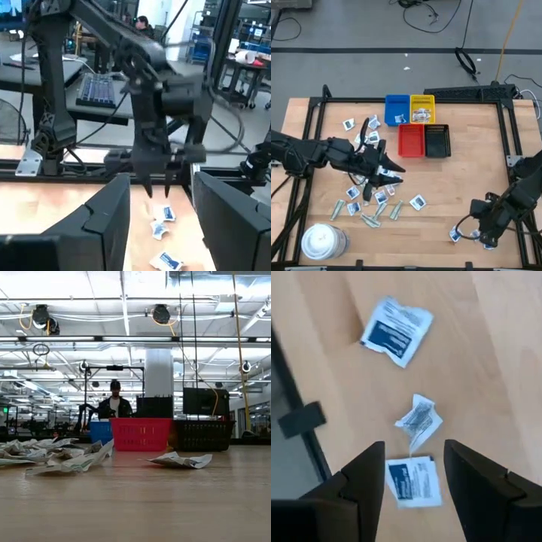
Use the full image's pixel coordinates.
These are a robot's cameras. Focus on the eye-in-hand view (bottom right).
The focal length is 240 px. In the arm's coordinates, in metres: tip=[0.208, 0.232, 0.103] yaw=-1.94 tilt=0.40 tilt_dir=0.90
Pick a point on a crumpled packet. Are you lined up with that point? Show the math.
Crumpled packet: at (418, 419)
Going straight down, the gripper lands at: (449, 403)
Error right in the picture ≈ -0.023 m
Error up in the picture ≈ -0.015 m
Picture right, in the arm's axes = (cos(yaw), sin(yaw)) = (cos(-1.94), sin(-1.94)) = (-0.361, -0.933)
Picture up, in the arm's axes = (-sin(yaw), cos(yaw)) = (0.933, -0.361)
Move = error right * picture right + error up * picture up = -0.023 * (-0.361, -0.933) + (-0.015) * (0.933, -0.361) = (-0.006, 0.027) m
Goal = tip + move = (0.208, 0.232) + (-0.006, 0.027) = (0.202, 0.259) m
Distance to move = sqrt((-0.006)^2 + 0.027^2) = 0.028 m
Lined up (within 0.02 m)? 0.028 >= 0.02, so no
